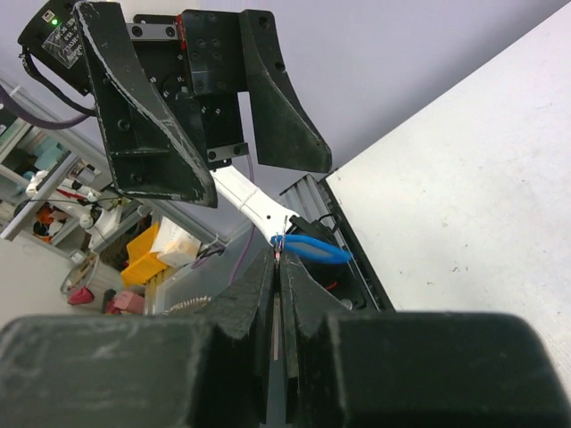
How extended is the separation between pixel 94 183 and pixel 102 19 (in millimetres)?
837

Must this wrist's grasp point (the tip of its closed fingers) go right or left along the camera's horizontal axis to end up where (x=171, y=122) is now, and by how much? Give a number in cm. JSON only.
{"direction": "left", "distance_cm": 5.1}

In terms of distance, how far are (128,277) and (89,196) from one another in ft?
1.608

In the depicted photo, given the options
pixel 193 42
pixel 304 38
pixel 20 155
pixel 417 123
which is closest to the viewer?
pixel 193 42

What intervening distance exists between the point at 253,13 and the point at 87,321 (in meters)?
0.235

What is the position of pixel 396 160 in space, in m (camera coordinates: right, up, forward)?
(0.231, 0.106, 0.718)

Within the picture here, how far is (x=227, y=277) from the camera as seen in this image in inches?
32.70

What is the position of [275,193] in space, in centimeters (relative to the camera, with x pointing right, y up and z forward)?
(-2.1, 4.8, 89.1)

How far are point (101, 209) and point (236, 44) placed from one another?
136.0 centimetres

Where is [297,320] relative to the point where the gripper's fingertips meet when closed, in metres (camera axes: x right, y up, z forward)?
(0.006, -0.005, -0.074)

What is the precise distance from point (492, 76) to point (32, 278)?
112.31 inches

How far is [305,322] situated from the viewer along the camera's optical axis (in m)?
0.074

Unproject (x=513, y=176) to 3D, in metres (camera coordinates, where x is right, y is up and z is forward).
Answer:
(0.362, 0.058, 0.547)

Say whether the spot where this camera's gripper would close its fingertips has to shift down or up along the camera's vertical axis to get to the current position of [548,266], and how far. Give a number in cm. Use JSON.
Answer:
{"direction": "down", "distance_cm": 5.0}

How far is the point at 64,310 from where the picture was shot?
2445 millimetres

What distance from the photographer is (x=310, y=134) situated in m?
0.196

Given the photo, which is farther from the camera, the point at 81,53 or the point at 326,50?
the point at 326,50

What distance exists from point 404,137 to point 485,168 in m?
0.198

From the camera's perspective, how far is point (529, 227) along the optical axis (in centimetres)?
48.9

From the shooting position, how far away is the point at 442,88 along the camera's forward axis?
0.799m

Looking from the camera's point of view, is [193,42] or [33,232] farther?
[33,232]

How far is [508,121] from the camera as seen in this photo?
0.611 meters

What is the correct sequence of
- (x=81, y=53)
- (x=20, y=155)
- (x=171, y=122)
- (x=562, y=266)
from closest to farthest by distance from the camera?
1. (x=171, y=122)
2. (x=81, y=53)
3. (x=562, y=266)
4. (x=20, y=155)

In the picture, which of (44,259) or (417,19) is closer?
(417,19)

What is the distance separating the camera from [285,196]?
87.3 cm

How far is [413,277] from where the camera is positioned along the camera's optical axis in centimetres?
55.4

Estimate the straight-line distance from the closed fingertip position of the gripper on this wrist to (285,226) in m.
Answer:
0.410
